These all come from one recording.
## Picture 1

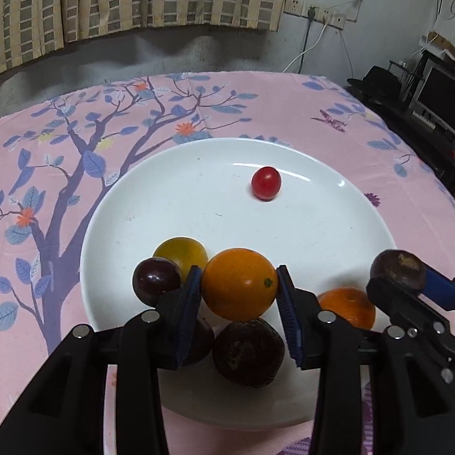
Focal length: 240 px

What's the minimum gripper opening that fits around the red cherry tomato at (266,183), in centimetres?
2.8
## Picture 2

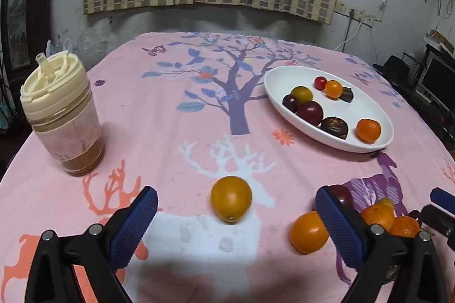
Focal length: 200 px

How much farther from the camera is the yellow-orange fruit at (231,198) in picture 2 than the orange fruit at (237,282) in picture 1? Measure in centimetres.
5.1
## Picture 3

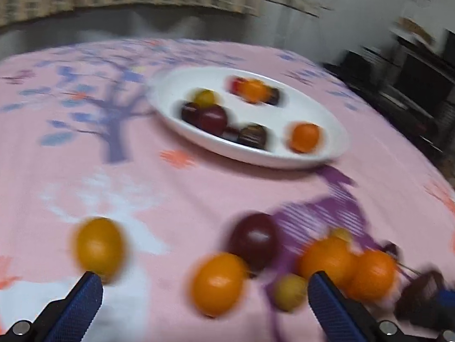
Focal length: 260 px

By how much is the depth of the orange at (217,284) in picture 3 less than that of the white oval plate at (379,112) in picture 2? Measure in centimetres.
18.1
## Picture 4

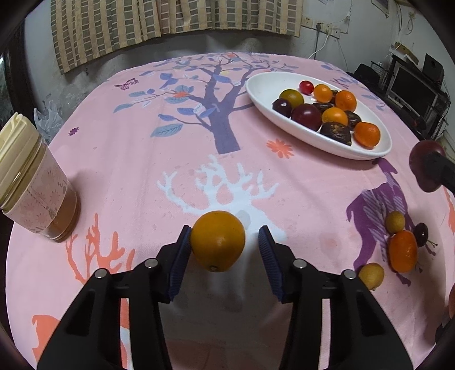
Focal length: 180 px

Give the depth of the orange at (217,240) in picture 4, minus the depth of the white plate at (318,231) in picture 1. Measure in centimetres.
-11.5
